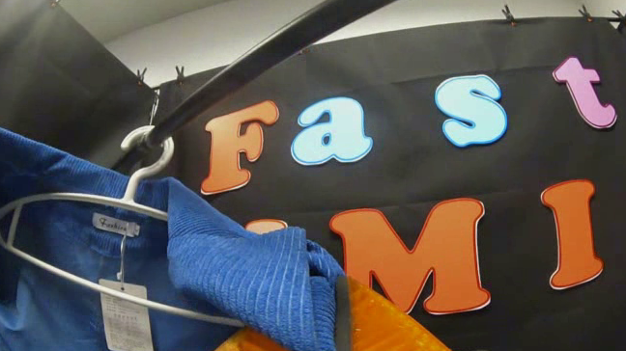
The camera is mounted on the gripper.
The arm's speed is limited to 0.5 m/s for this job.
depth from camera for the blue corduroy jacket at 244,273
0.123 m.
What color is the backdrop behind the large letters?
The backdrop is black.
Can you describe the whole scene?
A blue ribbed garment hangs on a white hanger from a dark rail. Behind it, large orange, light blue and pink letters are mounted on a black backdrop. Something bright orange shows at the bottom of the view.
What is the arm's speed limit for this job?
The arm's speed limit is 0.5 m/s.
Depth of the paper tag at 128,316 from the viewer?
0.176 m.
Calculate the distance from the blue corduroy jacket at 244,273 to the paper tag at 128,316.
0.141 m.
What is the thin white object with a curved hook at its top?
A clothes hanger
